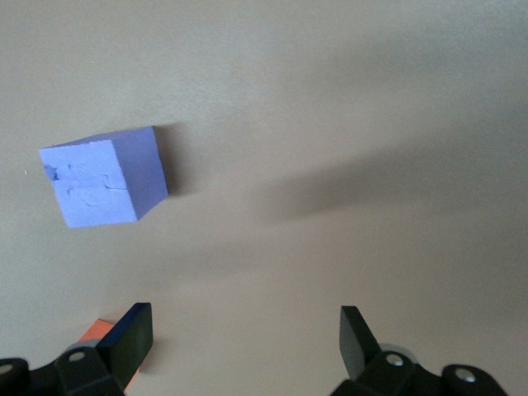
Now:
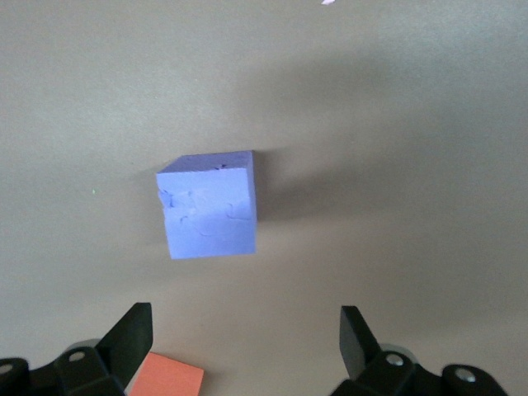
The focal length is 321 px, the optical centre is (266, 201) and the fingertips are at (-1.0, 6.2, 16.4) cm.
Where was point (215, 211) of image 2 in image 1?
[94, 182]
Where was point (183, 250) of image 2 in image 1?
[76, 219]
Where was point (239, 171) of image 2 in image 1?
[107, 143]
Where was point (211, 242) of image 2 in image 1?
[98, 212]
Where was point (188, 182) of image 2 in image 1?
[66, 156]
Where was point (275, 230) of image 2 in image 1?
[186, 201]
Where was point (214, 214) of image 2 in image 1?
[95, 186]
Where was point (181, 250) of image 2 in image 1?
[75, 219]
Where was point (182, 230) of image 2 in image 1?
[71, 201]
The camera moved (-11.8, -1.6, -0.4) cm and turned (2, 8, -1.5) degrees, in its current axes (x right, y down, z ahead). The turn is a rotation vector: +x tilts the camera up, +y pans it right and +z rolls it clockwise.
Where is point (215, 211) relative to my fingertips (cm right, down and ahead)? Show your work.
Same point in image 1: (94, 182)
Lens distortion: small
With the camera's turn undone = (94, 182) rotated by (-2, -8, 1.5) degrees = (32, 186)
Parallax in x = 32 − 215 = -183 px
Pixels from centre = 32 − 266 = -234 px
Depth = (focal length × move right − pixels from centre × move ahead) / parallax = (321 × (-11.8) − (-234) × (-0.4)) / (-183) = (-3787.8 − 93.6) / (-183) = -3881.4 / (-183) = 21.2 cm
Right of the camera = (x − centre x) × depth / focal length = (215 − 266) × 21.2 / 321 = -3.4 cm
Down from the camera = (y − centre y) × depth / focal length = (211 − 201) × 21.2 / 321 = 0.7 cm
From the fingertips = (right, down, depth) − fingertips = (-3.4, 0.7, 21.2) − (-1.0, 6.2, 16.4) = (-2.4, -5.5, 4.8) cm
Would closing now pinch that exact spot? no
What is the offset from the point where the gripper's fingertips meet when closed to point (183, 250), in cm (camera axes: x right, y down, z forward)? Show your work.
Same point in image 1: (76, 219)
Lens distortion: small
With the camera's turn undone = (76, 219) rotated by (-2, -8, 1.5) degrees = (8, 227)
Parallax in x = 8 − 183 = -175 px
Pixels from centre = 8 − 266 = -258 px
Depth = (focal length × move right − pixels from centre × move ahead) / parallax = (321 × (-11.8) − (-258) × (-0.4)) / (-175) = (-3787.8 − 103.2) / (-175) = -3891 / (-175) = 22.2 cm
Right of the camera = (x − centre x) × depth / focal length = (183 − 266) × 22.2 / 321 = -5.7 cm
Down from the camera = (y − centre y) × depth / focal length = (250 − 201) × 22.2 / 321 = 3.4 cm
From the fingertips = (right, down, depth) − fingertips = (-5.7, 3.4, 22.2) − (-1.0, 6.2, 16.4) = (-4.7, -2.8, 5.8) cm
Would closing now pinch that exact spot? no
